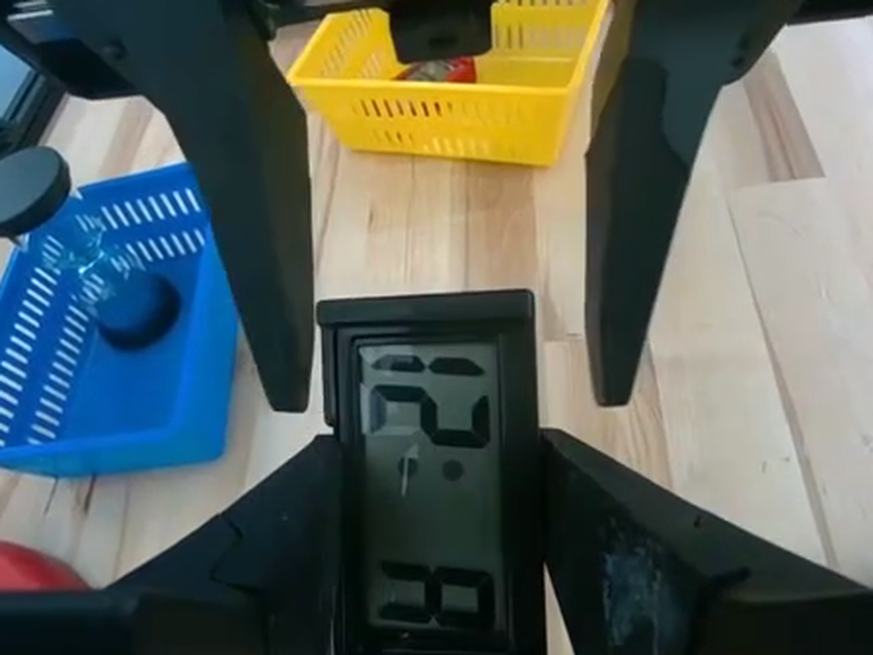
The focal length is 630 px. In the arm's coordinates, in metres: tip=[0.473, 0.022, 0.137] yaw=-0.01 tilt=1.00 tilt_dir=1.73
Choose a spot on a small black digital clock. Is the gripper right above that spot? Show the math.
Small black digital clock: pixel (429, 412)
Going straight down, the gripper lands at: (444, 457)
Gap right in the image: about 0.001 m
Gap up in the image: about 0.002 m
Image right, in the arm's axes = (cos(yaw), sin(yaw)) = (cos(-0.01), sin(-0.01)) = (1.000, -0.010)
Image up, in the arm's axes = (-sin(yaw), cos(yaw)) = (0.010, 1.000)
Move = gap right * image right + gap up * image up = 0.001 * (1.000, -0.010) + 0.002 * (0.010, 1.000) = (0.001, 0.002) m
New position = tip + move = (0.473, 0.022) + (0.001, 0.002) = (0.474, 0.024) m
Length of the move = sqrt(0.001^2 + 0.002^2) = 0.002 m
Lined up (within 0.02 m)? 0.002 < 0.02, so yes
